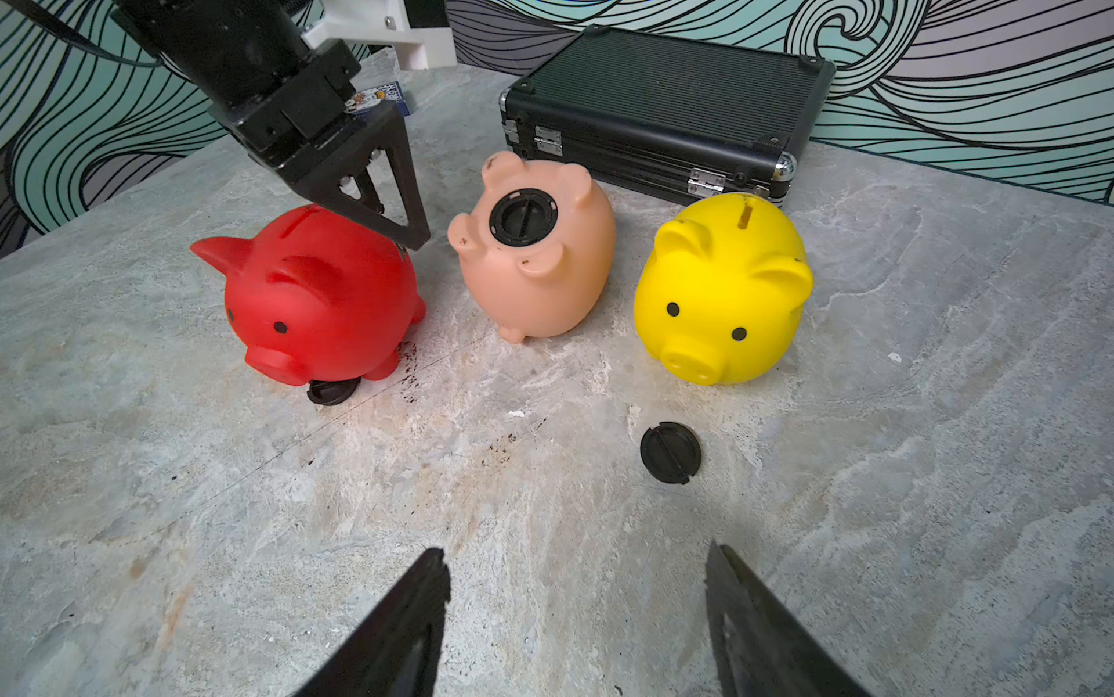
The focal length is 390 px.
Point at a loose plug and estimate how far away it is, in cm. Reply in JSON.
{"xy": [671, 452], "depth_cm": 25.2}
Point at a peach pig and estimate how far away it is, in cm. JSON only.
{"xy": [543, 283], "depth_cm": 23.8}
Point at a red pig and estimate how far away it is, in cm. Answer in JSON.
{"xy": [314, 289], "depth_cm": 23.1}
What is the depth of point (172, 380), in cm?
30.9
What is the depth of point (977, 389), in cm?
26.9
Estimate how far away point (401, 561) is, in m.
0.229
